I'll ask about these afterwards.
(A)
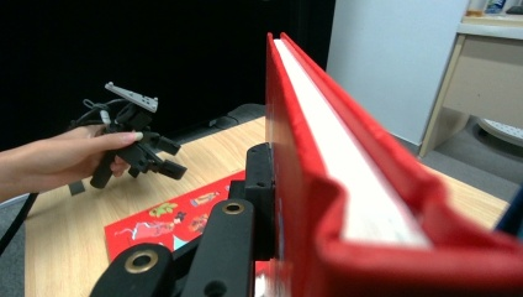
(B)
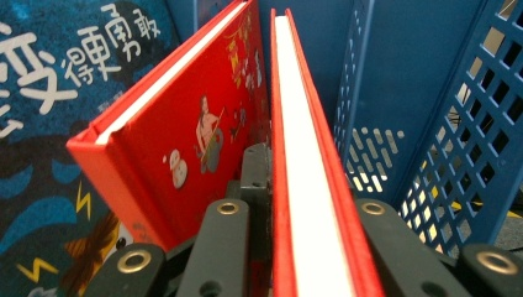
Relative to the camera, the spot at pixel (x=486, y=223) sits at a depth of 0.5 feet.
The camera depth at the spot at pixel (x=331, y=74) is 0.7 feet.
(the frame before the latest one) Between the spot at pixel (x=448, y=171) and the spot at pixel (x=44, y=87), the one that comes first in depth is the spot at pixel (x=44, y=87).
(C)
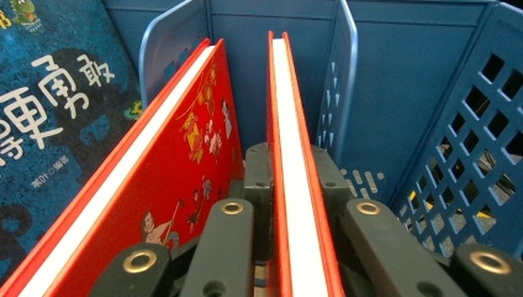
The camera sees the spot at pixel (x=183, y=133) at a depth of 0.4 feet.
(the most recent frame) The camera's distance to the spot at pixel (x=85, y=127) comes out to 0.5 feet.
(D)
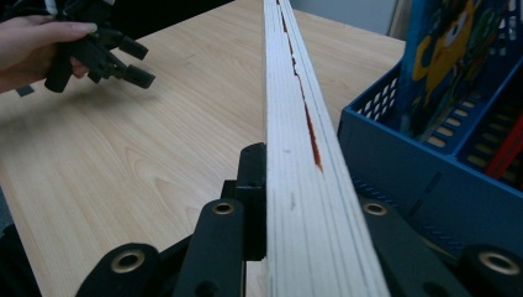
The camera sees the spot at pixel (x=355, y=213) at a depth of 0.2 feet.
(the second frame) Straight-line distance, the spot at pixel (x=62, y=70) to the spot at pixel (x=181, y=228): 0.4 feet.
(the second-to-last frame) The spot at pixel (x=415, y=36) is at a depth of 0.5 feet.
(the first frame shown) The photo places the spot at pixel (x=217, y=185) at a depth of 1.4 feet.
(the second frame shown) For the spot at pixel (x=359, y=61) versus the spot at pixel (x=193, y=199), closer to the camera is the spot at pixel (x=193, y=199).
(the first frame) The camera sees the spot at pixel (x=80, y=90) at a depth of 3.8 feet.
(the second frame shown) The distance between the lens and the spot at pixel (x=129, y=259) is 0.2 feet.
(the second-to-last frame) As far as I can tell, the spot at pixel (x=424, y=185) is 0.7 feet from the camera.
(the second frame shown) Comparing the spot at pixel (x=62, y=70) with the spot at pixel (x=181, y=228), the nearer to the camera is the spot at pixel (x=181, y=228).
